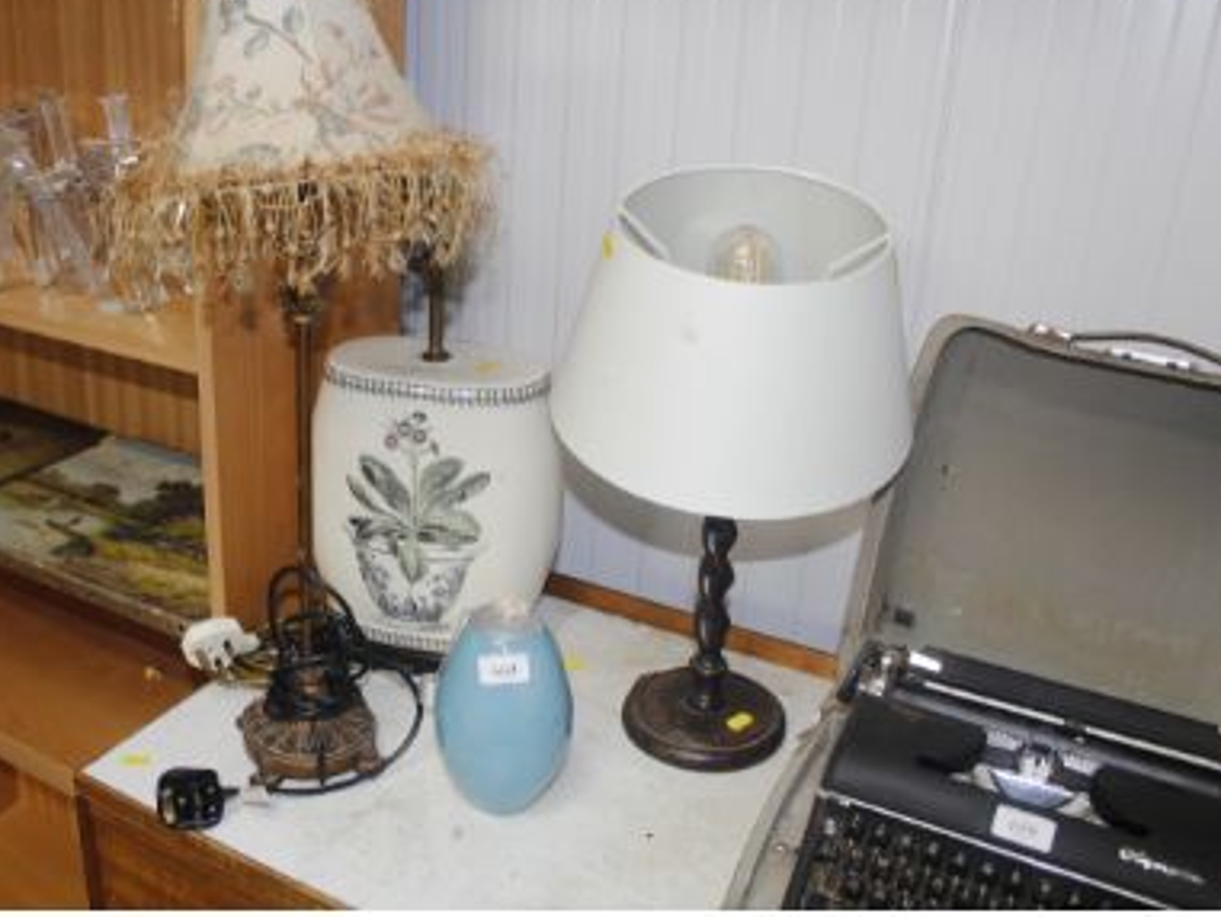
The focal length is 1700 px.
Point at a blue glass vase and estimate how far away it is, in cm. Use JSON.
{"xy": [504, 706], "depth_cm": 127.3}
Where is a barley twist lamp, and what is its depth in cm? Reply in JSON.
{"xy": [732, 399], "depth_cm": 117.5}
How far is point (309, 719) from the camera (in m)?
1.36
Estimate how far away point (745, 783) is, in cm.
135.4
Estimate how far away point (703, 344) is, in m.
1.17
